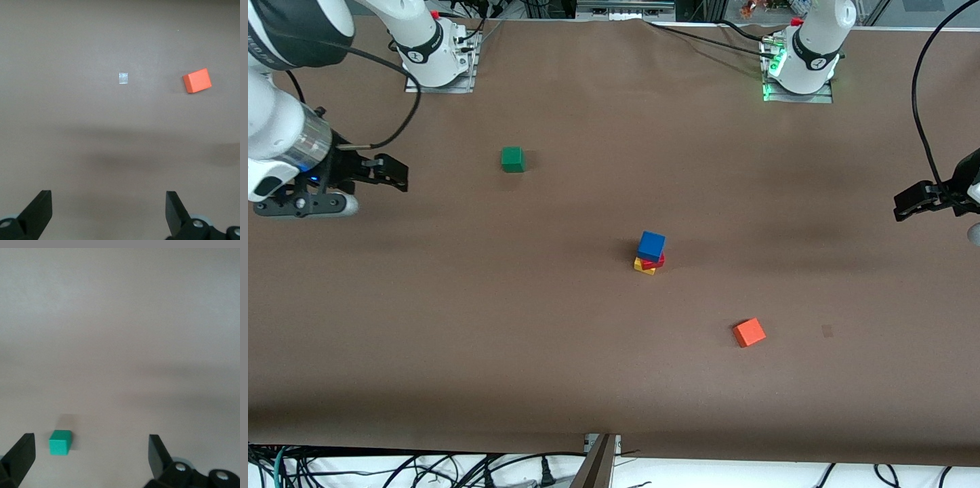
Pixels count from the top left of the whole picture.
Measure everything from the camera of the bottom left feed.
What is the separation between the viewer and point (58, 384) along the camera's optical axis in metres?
0.523

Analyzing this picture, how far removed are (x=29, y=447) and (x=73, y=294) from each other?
413 mm

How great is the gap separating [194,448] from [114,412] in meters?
0.259

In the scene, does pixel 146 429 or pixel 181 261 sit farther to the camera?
pixel 146 429

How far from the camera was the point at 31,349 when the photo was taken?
49.9 centimetres

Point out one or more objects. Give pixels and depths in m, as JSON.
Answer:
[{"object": "green cube", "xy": [60, 442], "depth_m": 0.513}]

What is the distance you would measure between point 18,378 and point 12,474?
46.2 centimetres

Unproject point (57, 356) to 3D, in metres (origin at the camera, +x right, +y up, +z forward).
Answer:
(-0.166, 0.030, 0.504)

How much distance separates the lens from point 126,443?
570mm

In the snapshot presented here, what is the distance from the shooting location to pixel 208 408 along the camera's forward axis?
54.5cm

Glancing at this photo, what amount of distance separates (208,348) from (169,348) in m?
0.098

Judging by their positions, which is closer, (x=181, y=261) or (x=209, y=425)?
(x=181, y=261)

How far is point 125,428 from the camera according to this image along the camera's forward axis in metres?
0.558

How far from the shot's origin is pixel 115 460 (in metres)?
0.584

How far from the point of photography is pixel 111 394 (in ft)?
1.744

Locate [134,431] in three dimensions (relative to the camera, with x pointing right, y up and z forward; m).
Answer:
(0.040, -0.184, 0.561)

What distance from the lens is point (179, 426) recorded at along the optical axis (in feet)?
1.828

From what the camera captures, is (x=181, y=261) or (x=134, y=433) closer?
(x=181, y=261)
